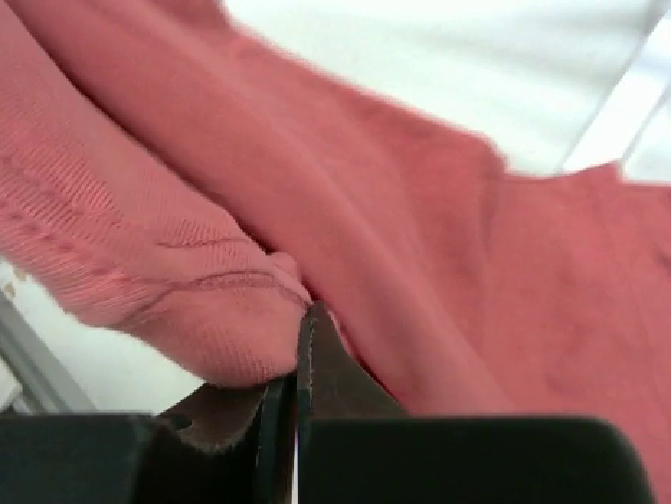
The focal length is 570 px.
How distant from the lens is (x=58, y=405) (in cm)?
49.8

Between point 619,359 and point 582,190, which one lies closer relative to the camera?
point 619,359

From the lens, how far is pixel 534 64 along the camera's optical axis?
0.453 meters

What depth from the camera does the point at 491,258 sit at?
1.195ft

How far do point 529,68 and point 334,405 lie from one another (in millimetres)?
435

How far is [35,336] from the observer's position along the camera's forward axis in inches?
21.57

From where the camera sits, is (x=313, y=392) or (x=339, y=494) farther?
(x=313, y=392)

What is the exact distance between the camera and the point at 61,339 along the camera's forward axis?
53.1 centimetres

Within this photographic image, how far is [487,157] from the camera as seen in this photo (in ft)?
1.247

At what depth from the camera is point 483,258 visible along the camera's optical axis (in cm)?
36.1

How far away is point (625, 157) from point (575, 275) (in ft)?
0.328

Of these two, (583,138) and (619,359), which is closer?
(619,359)

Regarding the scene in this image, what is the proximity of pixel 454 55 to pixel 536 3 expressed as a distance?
8.0 cm

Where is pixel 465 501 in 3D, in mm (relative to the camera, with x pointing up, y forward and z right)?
(-14, 32, 7)

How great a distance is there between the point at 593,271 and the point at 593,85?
0.160 m

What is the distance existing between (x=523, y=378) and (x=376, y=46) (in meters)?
0.342

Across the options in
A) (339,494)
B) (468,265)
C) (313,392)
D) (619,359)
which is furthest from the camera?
(468,265)

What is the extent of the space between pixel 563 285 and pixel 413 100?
0.710 feet

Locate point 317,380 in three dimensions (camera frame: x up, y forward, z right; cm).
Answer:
(-2.1, 9.3, -0.3)

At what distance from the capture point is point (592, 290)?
34.2cm

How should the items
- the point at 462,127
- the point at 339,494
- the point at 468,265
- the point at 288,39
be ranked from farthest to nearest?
the point at 288,39 → the point at 462,127 → the point at 468,265 → the point at 339,494

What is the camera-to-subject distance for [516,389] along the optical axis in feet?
1.067

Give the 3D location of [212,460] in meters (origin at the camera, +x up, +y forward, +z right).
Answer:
(-0.015, 0.042, -0.009)
